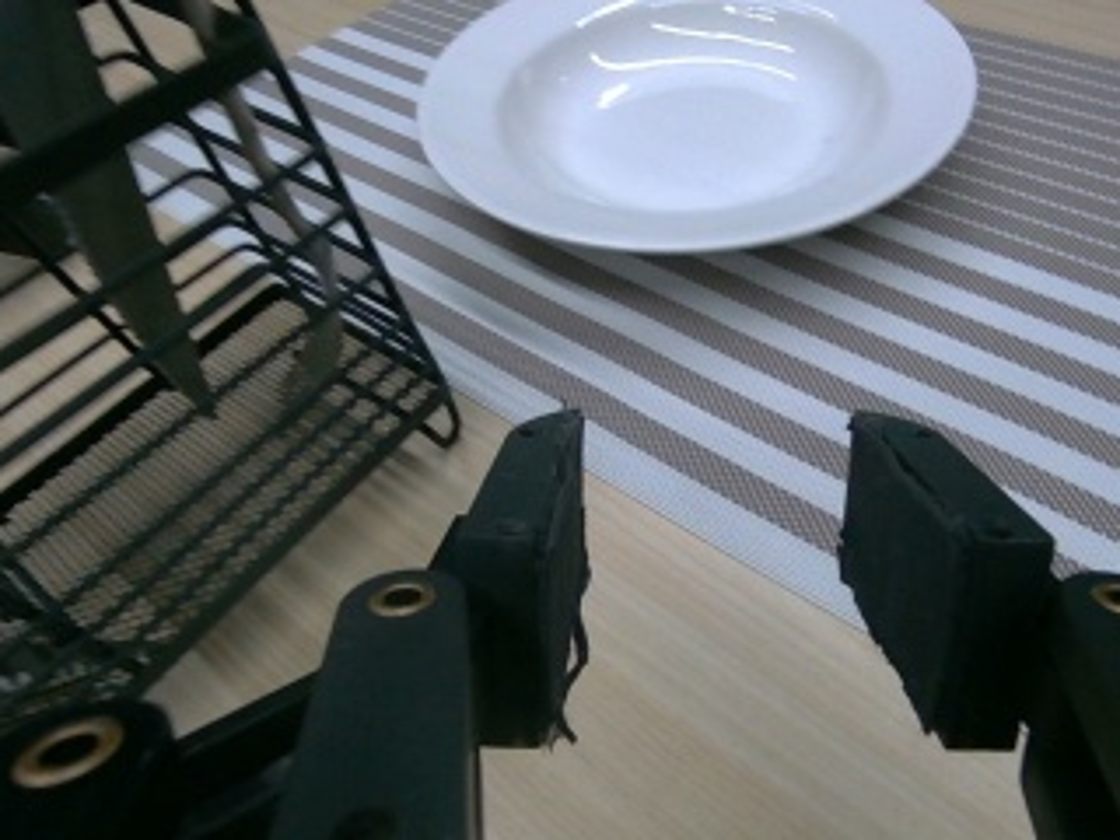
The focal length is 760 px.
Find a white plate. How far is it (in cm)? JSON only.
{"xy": [663, 127], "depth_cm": 31.9}
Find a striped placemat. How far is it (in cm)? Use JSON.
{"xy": [1055, 306], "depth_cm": 25.0}
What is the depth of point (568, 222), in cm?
24.5
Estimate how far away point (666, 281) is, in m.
0.272
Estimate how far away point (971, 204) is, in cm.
28.4
